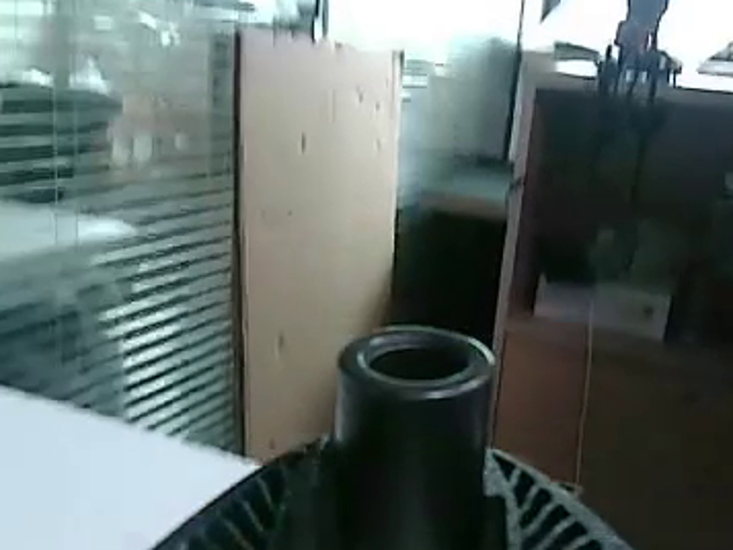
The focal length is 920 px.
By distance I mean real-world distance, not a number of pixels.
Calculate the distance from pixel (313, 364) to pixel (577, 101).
The segment joining pixel (313, 364) and pixel (577, 101) has a length of 0.75m.
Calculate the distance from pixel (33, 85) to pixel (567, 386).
The segment joining pixel (33, 85) and pixel (567, 386) has a length of 0.96m.
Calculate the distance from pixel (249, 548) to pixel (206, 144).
The segment joining pixel (249, 548) and pixel (206, 144) has a length of 1.46m.
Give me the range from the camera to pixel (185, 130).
The distance from the camera to pixel (185, 130) is 1.48m.
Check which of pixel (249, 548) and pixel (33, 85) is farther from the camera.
Measured from the camera, the farther of pixel (249, 548) and pixel (33, 85) is pixel (33, 85).
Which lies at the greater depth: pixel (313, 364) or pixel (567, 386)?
Measured from the camera, the farther of pixel (313, 364) and pixel (567, 386) is pixel (313, 364).
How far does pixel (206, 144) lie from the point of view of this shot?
Seen from the camera, pixel (206, 144) lies at a depth of 1.53m.
